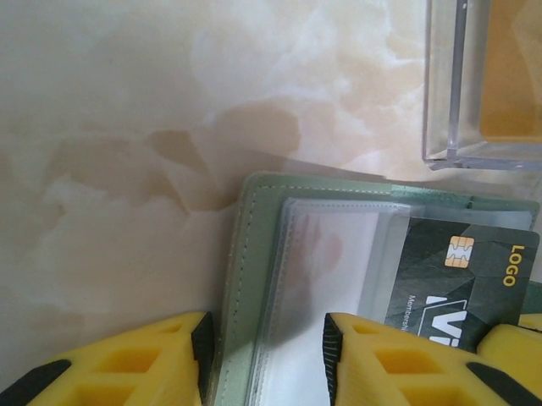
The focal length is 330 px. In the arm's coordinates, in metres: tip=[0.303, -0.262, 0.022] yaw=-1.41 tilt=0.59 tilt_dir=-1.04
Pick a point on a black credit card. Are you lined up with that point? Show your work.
Black credit card: at (474, 271)
Going straight down, the gripper lands at: (264, 323)
Gap right in the image ≈ 0.075 m
Gap up in the image ≈ 0.005 m
Image right, in the arm's axes = (cos(yaw), sin(yaw)) = (cos(-1.41), sin(-1.41)) = (0.160, -0.987)
Image up, in the arm's axes = (-sin(yaw), cos(yaw)) = (0.987, 0.160)
Move = gap right × image right + gap up × image up = 0.075 × (0.160, -0.987) + 0.005 × (0.987, 0.160) = (0.017, -0.073) m
Target = tip + move = (0.303, -0.262) + (0.017, -0.073) = (0.320, -0.335) m
Length of the move = √(0.017² + (-0.073)²) = 0.075 m
Lined up (within 0.02 m)? 0.075 ≥ 0.02, so no
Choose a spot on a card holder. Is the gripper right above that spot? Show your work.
Card holder: at (254, 254)
Going straight down, the gripper lands at: (264, 323)
Gap right in the image ≈ -0.003 m
Gap up in the image ≈ 0.022 m
Image right, in the arm's axes = (cos(yaw), sin(yaw)) = (cos(-1.41), sin(-1.41)) = (0.160, -0.987)
Image up, in the arm's axes = (-sin(yaw), cos(yaw)) = (0.987, 0.160)
Move = gap right × image right + gap up × image up = -0.003 × (0.160, -0.987) + 0.022 × (0.987, 0.160) = (0.021, 0.006) m
Target = tip + move = (0.303, -0.262) + (0.021, 0.006) = (0.324, -0.256) m
Length of the move = √(0.021² + 0.006²) = 0.022 m
Lined up (within 0.02 m)? 0.022 ≥ 0.02, so no
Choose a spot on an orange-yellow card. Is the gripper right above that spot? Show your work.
Orange-yellow card: at (512, 68)
Going straight down, the gripper lands at: (264, 323)
Gap right in the image ≈ 0.089 m
Gap up in the image ≈ 0.074 m
Image right, in the arm's axes = (cos(yaw), sin(yaw)) = (cos(-1.41), sin(-1.41)) = (0.160, -0.987)
Image up, in the arm's axes = (-sin(yaw), cos(yaw)) = (0.987, 0.160)
Move = gap right × image right + gap up × image up = 0.089 × (0.160, -0.987) + 0.074 × (0.987, 0.160) = (0.087, -0.076) m
Target = tip + move = (0.303, -0.262) + (0.087, -0.076) = (0.390, -0.338) m
Length of the move = √(0.087² + (-0.076)²) = 0.116 m
Lined up (within 0.02 m)? 0.116 ≥ 0.02, so no
